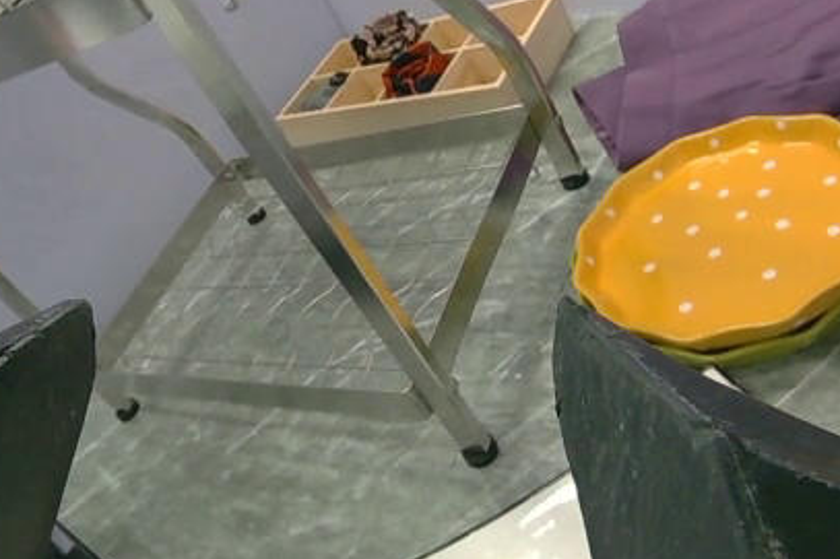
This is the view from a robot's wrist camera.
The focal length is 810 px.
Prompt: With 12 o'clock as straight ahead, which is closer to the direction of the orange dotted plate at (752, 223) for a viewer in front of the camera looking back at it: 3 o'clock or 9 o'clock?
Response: 9 o'clock

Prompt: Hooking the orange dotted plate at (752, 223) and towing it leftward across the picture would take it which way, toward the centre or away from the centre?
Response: Toward the centre

